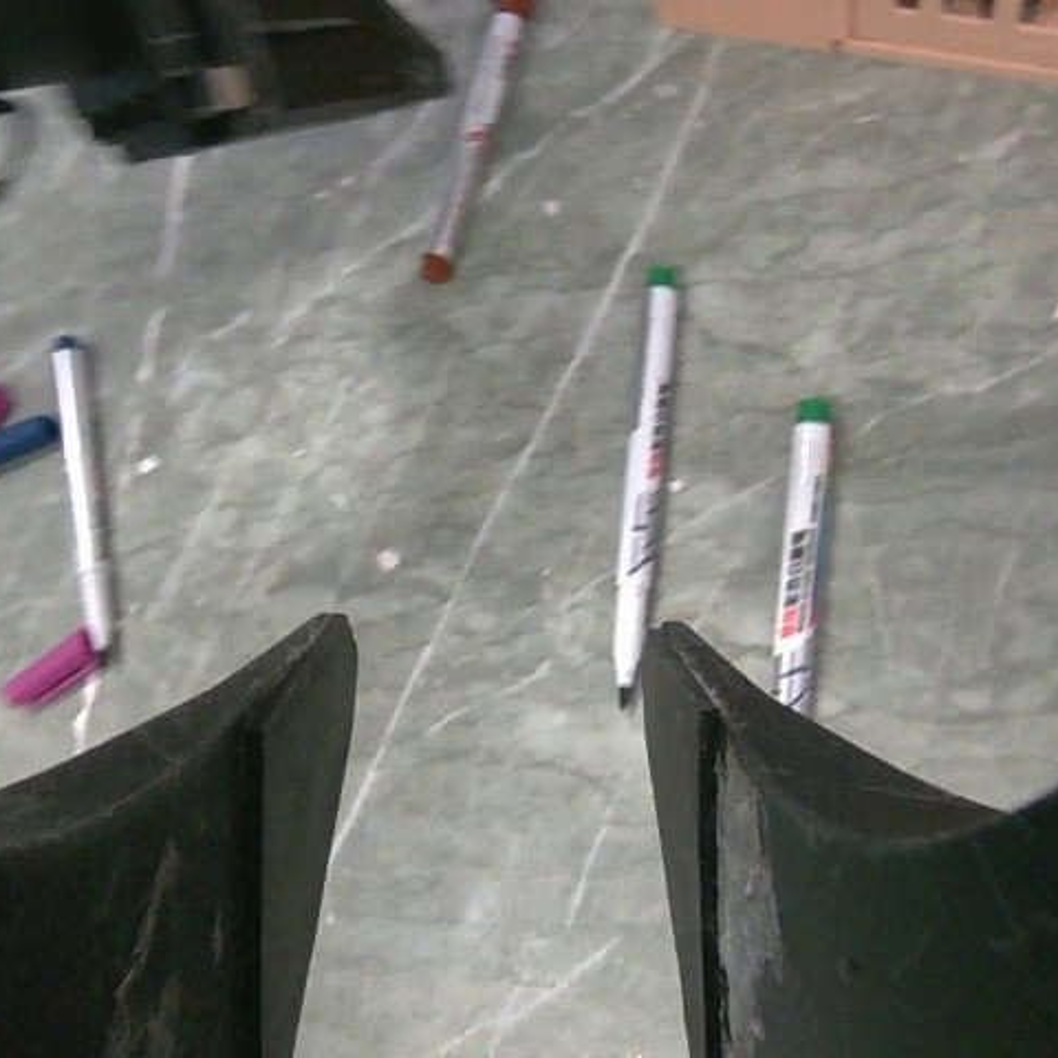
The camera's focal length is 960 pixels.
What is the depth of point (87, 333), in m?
0.386
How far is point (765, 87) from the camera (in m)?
0.308
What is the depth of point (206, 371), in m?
0.361
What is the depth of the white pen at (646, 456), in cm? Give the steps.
True size ≈ 13.6 cm
Edge pixels: (625, 708), (663, 267)
Size in the image = √((663 − 625)² + (708 − 267)²) = 443 px
Depth = focal length × true size / size in the image = 960 × 13.6 / 443 = 29.5 cm
